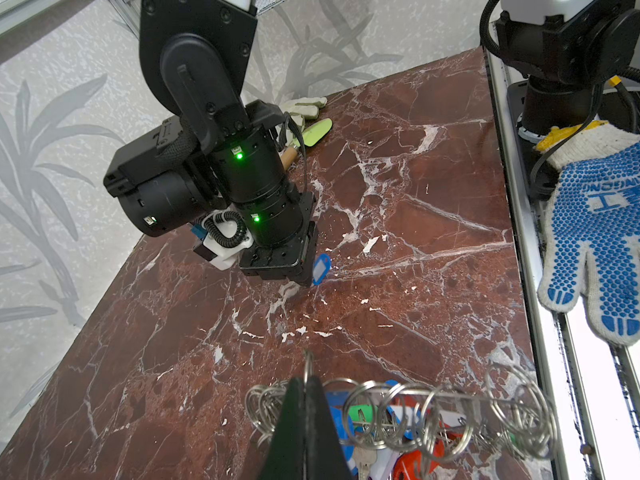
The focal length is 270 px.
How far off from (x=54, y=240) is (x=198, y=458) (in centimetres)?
50.2

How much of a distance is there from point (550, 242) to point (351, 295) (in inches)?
7.84

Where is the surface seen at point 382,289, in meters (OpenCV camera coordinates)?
(0.071, 0.054, 0.316)

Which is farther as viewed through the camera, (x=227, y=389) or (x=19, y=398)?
(x=19, y=398)

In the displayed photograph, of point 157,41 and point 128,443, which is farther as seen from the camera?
point 128,443

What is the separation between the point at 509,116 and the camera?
380 mm

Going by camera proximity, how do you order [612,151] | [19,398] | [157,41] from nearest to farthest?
[157,41]
[612,151]
[19,398]

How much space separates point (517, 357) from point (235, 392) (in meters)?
0.288

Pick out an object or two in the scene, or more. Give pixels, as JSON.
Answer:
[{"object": "keyring", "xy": [442, 415]}]

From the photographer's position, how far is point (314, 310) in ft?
1.098

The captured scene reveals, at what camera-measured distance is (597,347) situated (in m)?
0.222

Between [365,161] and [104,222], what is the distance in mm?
583

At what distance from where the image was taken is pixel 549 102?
0.977ft

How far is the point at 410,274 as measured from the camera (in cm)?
31.4

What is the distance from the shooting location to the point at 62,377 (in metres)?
0.453

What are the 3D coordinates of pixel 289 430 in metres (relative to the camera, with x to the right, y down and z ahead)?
(-0.008, 0.046, 0.069)

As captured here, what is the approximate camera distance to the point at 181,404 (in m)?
0.333

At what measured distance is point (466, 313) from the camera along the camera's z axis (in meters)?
0.270
